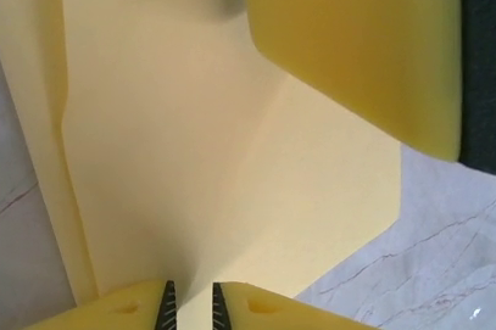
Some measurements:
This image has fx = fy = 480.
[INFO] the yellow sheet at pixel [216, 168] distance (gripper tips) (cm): 3
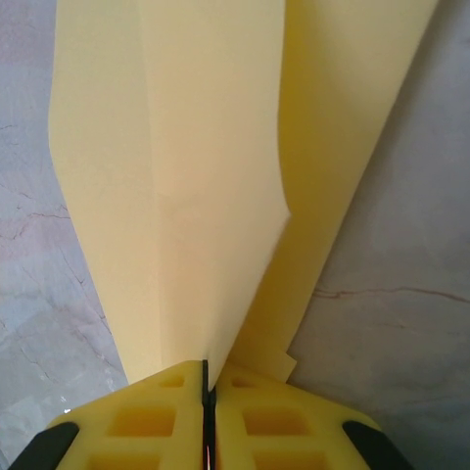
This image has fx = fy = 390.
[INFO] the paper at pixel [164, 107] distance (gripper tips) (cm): 6
